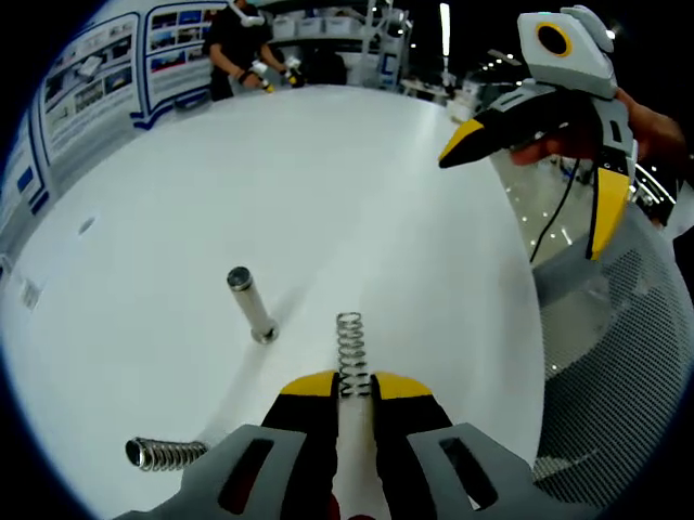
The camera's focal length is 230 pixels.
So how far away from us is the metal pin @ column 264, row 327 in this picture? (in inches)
4.8 in
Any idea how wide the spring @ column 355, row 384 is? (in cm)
1.6 cm
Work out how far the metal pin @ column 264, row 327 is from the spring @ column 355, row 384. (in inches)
2.4 in
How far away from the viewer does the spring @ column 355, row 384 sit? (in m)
0.118 m
